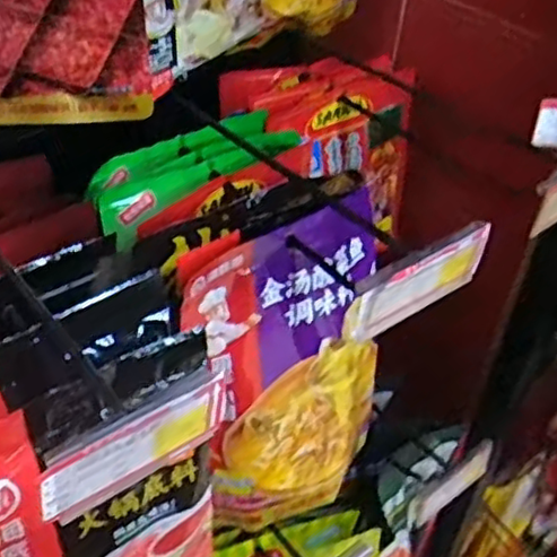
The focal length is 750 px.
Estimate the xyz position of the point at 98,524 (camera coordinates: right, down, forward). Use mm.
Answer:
(-103, 140, 437)

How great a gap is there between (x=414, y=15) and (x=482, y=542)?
674 mm

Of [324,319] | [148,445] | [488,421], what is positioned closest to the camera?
[148,445]

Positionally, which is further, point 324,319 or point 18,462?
point 324,319

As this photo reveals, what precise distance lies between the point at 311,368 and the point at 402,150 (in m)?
0.259

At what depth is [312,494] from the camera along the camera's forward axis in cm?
63.0

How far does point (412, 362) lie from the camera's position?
849 mm

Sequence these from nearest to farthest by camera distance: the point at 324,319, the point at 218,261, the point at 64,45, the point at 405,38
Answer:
1. the point at 64,45
2. the point at 218,261
3. the point at 324,319
4. the point at 405,38

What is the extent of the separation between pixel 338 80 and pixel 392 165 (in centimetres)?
10.7

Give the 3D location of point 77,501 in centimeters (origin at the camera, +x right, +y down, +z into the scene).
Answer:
(-8.6, 9.4, 32.5)

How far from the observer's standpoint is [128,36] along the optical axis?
1.434 ft

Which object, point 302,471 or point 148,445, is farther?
point 302,471

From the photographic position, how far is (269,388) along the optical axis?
566 millimetres

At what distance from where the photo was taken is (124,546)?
0.459 meters

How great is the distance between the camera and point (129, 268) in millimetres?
513

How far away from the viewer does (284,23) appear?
65.4 cm

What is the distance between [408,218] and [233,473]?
0.339 m

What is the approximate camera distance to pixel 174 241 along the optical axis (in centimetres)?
51.8

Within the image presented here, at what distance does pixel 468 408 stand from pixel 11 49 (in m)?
0.613

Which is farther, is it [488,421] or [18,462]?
[488,421]

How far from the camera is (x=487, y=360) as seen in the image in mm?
794

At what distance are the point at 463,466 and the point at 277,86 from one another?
412 mm

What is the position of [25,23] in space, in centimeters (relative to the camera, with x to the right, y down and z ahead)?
(-14.8, -14.9, 42.0)
